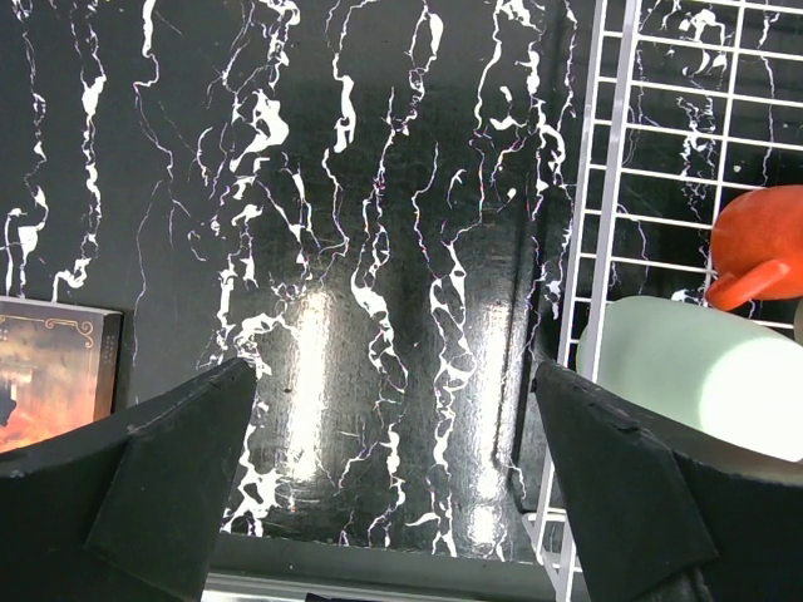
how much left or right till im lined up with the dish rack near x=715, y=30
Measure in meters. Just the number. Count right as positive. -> 0.212
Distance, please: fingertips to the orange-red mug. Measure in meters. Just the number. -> 0.226
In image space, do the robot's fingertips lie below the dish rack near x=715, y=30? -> Yes.
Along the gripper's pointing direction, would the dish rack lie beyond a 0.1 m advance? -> Yes.
